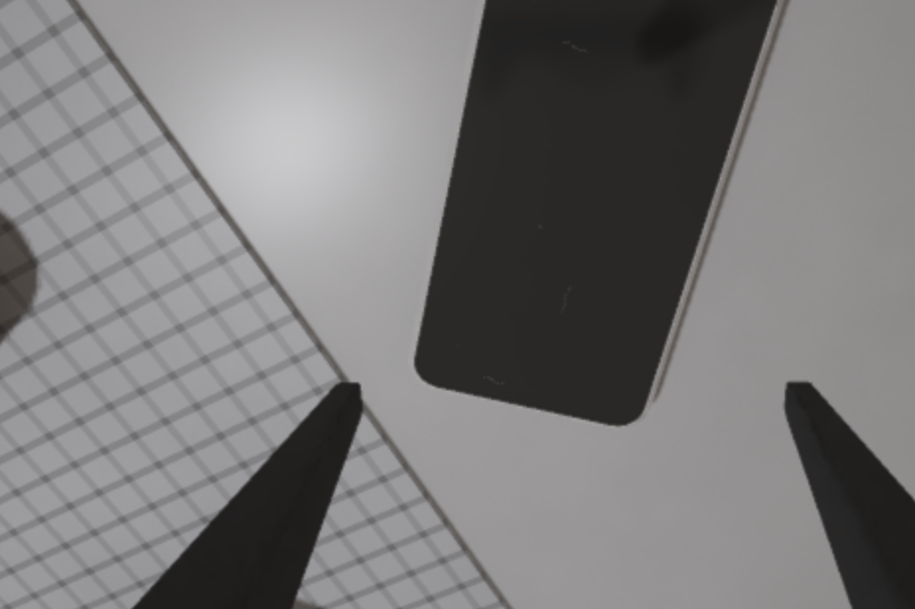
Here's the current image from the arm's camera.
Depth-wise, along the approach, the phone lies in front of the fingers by 102 mm.
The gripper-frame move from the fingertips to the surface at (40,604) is 190 mm left, 162 mm down and 114 mm forward.
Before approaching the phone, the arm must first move 5 mm right and 16 mm up.
